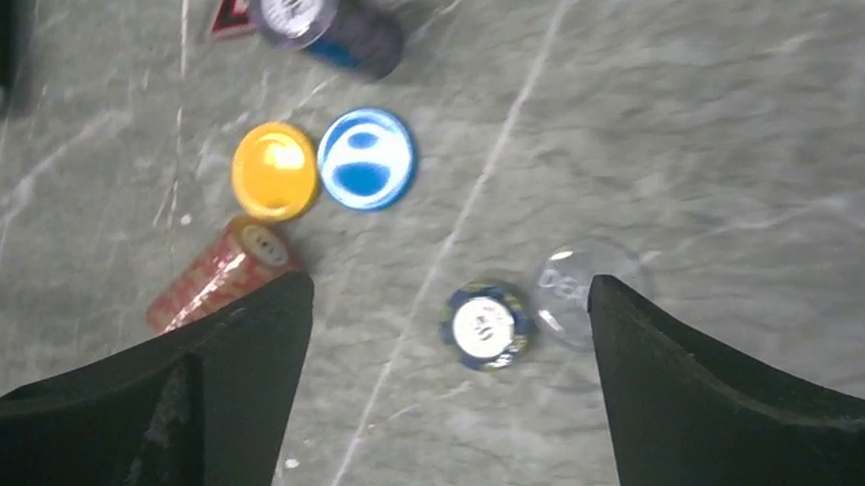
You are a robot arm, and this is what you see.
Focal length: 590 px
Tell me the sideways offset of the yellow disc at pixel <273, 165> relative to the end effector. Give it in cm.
9.5 left
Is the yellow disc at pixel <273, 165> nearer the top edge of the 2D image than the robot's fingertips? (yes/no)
Yes.
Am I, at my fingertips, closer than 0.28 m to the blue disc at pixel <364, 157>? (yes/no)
Yes.
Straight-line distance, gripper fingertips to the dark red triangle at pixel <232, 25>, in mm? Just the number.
232
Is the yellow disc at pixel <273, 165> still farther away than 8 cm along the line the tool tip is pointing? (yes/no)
Yes.
